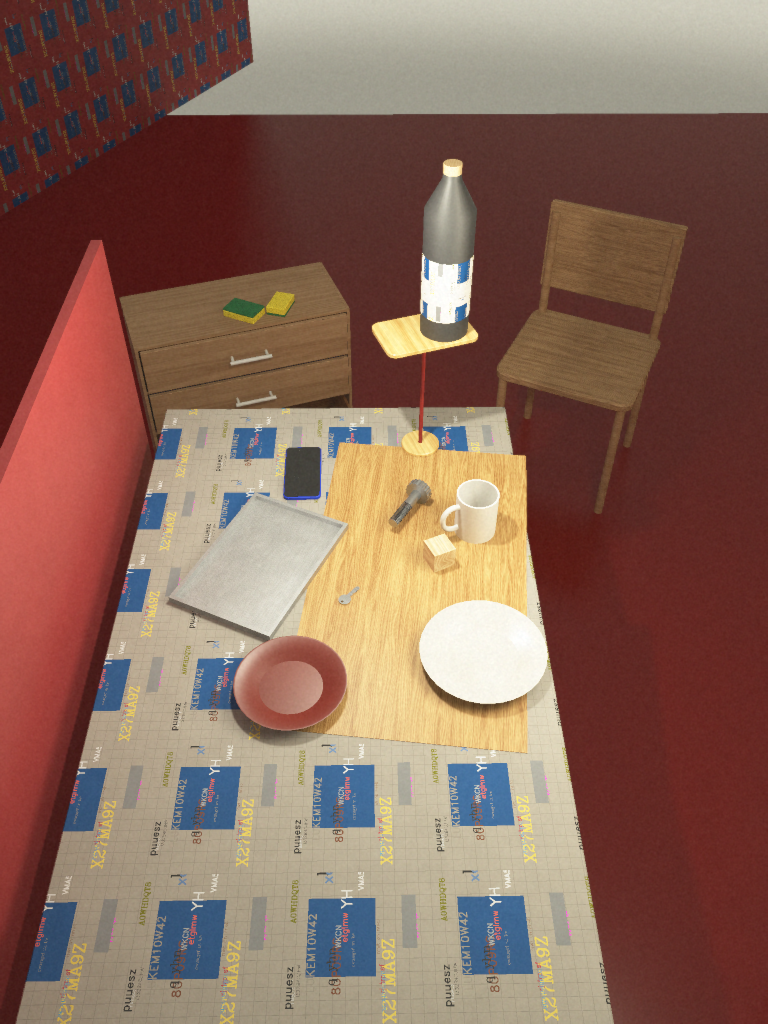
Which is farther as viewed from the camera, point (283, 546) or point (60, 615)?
point (283, 546)

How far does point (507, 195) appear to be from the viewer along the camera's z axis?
4.760 metres

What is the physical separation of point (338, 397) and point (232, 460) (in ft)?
3.685

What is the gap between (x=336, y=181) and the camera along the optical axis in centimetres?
487.1

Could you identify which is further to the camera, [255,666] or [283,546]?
[283,546]

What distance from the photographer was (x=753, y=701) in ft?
8.382

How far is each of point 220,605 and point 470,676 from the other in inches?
17.40

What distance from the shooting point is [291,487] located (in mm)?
1773

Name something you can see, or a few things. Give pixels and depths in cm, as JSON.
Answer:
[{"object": "plate", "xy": [290, 683], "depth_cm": 145.3}]

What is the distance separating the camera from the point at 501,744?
1381mm

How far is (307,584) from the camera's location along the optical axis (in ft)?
5.236

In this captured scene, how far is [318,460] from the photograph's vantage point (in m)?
1.829

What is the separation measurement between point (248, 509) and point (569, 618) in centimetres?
135.2

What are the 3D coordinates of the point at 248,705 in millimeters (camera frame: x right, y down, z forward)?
(-208, 297, 1411)

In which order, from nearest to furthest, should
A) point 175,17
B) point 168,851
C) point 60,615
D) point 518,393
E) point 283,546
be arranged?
1. point 168,851
2. point 60,615
3. point 283,546
4. point 518,393
5. point 175,17

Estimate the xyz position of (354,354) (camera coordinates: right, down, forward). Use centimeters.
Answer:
(-12.0, -64.1, 374.0)

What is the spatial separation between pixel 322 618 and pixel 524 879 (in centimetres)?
53.4

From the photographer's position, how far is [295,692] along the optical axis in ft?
4.728
